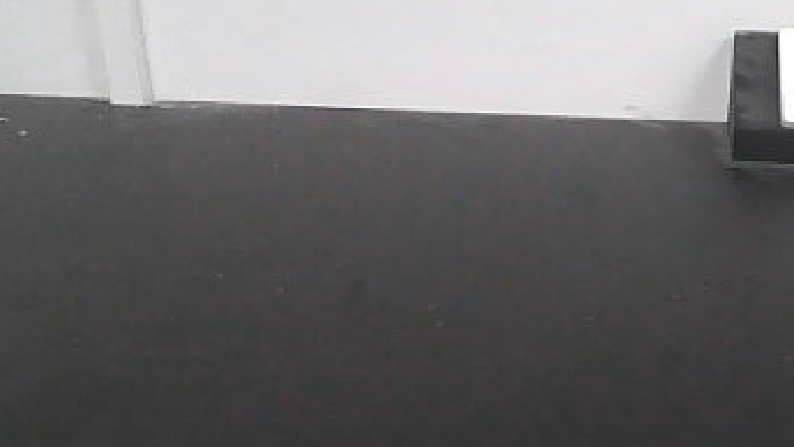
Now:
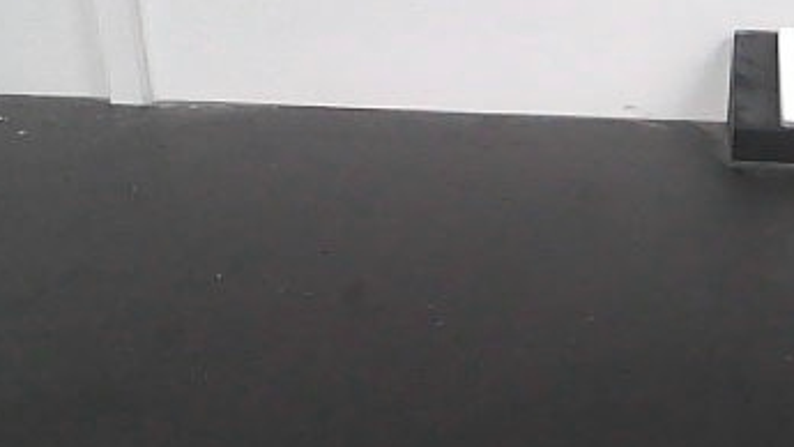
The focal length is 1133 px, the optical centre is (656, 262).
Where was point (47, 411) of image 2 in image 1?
[48, 410]
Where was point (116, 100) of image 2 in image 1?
[117, 100]
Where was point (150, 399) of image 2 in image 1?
[151, 398]
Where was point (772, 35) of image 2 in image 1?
[772, 36]
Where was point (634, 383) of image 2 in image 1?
[634, 383]
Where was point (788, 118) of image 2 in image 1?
[788, 119]
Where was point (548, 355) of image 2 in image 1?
[549, 355]
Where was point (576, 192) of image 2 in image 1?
[576, 192]
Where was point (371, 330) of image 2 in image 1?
[372, 330]
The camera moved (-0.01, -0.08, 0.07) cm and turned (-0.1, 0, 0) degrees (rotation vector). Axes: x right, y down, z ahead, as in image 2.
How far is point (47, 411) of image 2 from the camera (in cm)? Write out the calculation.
Match in image 1: (48, 410)
Lens distortion: small
Without the rotation = (48, 410) rotated by (0.1, 0, 0) degrees = (48, 408)
Disparity in y = 408 - 411 = -3 px, too small to triangulate
Depth by eye ≈ 45.4 cm
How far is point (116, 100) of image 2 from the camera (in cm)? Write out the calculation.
Match in image 1: (117, 100)
Lens distortion: small
Without the rotation = (117, 100) rotated by (0.1, 0, 0) degrees = (117, 98)
Disparity in y = 98 - 100 = -2 px, too small to triangulate
Depth by eye ≈ 82.4 cm
